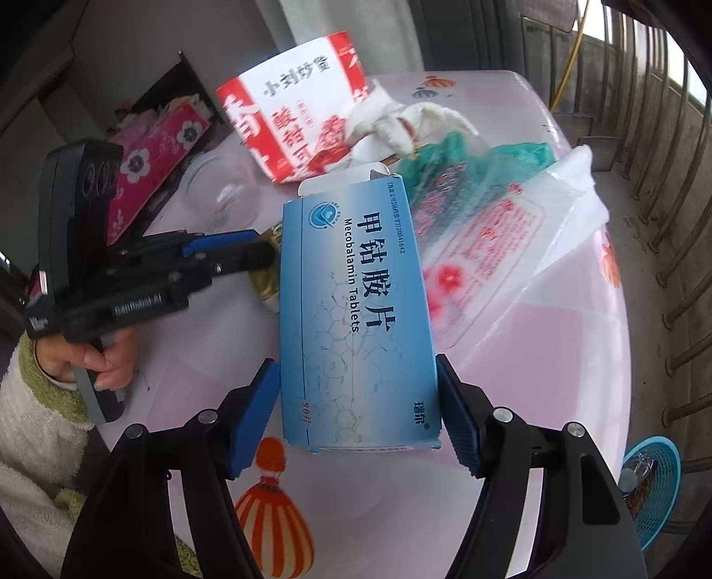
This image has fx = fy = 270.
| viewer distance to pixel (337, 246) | 13 cm |
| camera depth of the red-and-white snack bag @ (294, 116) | 24 cm |
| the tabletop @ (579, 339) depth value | 12 cm |
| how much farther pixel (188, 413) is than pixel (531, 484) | 7 cm |
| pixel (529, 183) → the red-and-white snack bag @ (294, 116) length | 24 cm |
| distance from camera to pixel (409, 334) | 11 cm |
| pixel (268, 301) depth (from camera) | 18 cm |
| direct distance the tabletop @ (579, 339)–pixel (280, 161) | 31 cm |
